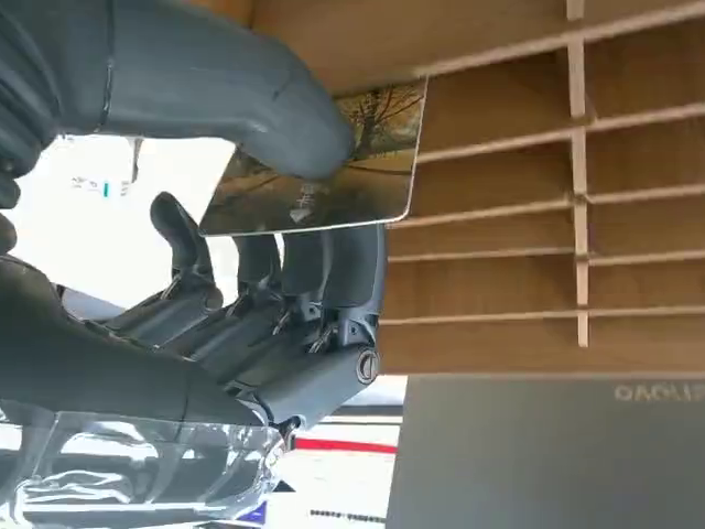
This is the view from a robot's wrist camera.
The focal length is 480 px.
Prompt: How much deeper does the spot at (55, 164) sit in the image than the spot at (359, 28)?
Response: about 119 millimetres

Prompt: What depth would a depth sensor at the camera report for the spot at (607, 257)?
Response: about 174 millimetres

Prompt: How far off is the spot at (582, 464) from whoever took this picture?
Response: about 310 millimetres

